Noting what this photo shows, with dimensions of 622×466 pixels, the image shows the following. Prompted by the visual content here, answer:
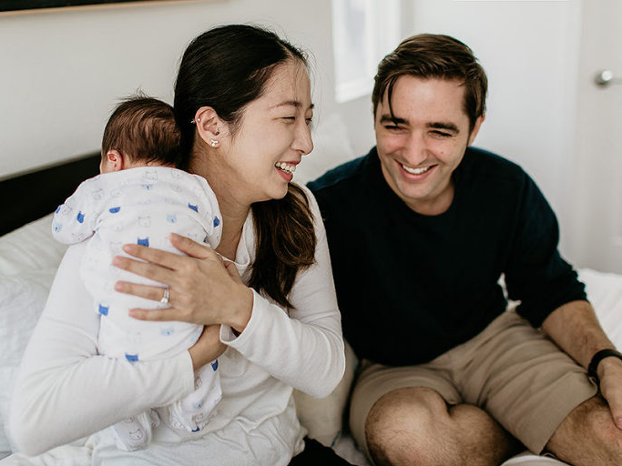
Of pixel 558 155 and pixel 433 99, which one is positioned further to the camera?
pixel 558 155

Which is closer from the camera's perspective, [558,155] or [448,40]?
[448,40]

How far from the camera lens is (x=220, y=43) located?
1.18m

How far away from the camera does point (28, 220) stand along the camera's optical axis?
1.47 m

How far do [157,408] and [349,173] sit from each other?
813 millimetres

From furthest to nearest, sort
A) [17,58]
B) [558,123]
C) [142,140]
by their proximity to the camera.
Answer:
[558,123] → [17,58] → [142,140]

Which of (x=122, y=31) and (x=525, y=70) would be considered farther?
(x=525, y=70)

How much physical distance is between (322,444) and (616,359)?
2.41 ft

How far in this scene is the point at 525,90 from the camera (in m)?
3.31

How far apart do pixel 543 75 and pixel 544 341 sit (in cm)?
191

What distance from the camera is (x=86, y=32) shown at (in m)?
1.62

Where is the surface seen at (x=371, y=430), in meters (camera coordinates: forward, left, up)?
(1.55, -0.14, -0.48)

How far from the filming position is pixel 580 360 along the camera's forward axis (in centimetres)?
166

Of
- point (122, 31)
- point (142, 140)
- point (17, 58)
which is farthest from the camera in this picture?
point (122, 31)

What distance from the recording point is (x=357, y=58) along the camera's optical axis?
11.3 feet

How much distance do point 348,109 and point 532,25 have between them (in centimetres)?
104

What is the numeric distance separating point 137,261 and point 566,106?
2.76m

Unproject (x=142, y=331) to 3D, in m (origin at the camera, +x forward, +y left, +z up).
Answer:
(1.00, 0.26, -0.16)

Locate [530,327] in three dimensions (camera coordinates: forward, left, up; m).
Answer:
(1.84, -0.62, -0.27)

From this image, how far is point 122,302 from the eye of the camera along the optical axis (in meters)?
0.99

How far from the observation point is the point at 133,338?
1.00 m

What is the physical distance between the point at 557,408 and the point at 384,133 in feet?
2.57

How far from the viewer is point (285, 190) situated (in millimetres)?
1217
